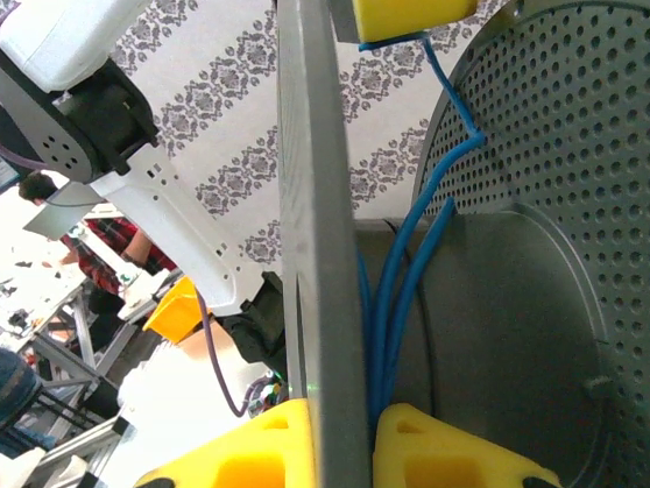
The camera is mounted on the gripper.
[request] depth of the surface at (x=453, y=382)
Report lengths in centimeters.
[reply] 9.7 cm
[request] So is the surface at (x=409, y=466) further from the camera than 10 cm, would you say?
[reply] No
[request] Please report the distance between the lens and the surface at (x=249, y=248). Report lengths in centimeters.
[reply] 90.2 cm
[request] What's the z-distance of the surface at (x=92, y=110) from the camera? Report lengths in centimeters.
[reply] 40.5 cm
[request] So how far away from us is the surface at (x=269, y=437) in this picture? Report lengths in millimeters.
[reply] 76 mm
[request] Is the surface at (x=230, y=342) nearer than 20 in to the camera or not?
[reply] No
